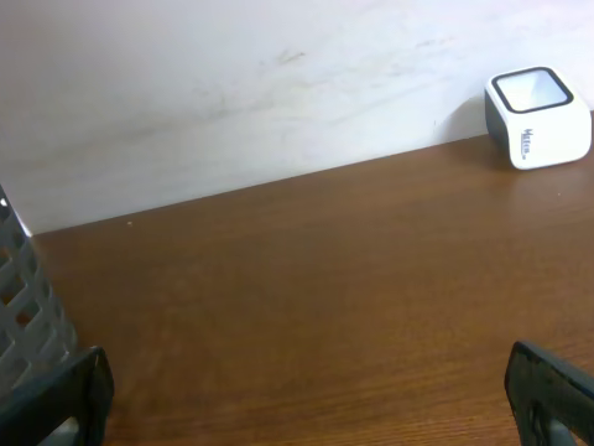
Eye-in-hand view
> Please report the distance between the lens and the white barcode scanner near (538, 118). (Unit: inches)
17.6 inches
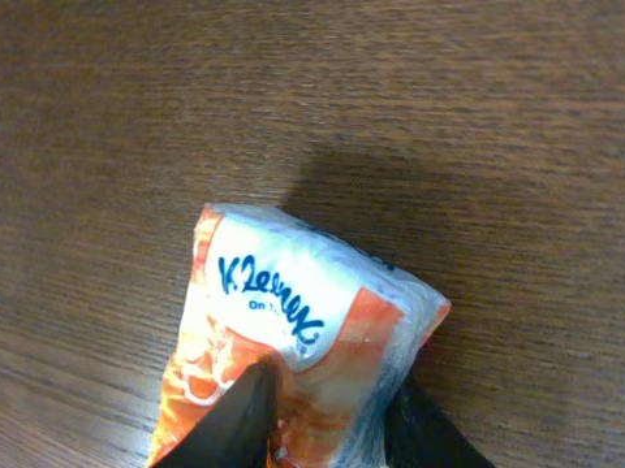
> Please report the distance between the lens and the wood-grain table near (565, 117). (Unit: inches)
3.3 inches
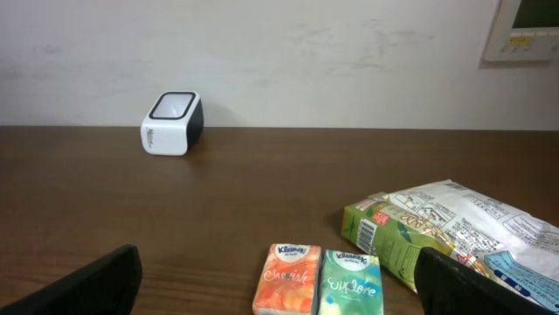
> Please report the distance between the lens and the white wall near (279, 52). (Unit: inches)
22.1 inches
